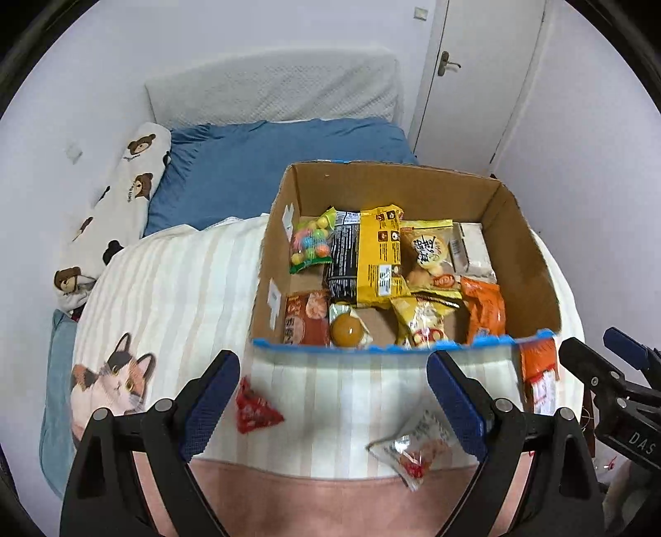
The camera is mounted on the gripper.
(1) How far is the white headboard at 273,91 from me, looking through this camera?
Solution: 1064 millimeters.
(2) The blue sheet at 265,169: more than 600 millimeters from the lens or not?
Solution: Yes.
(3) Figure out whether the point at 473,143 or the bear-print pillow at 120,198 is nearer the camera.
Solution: The bear-print pillow at 120,198.
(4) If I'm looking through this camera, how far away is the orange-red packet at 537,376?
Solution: 230 millimeters.
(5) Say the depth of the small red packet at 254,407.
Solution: 243 millimeters.
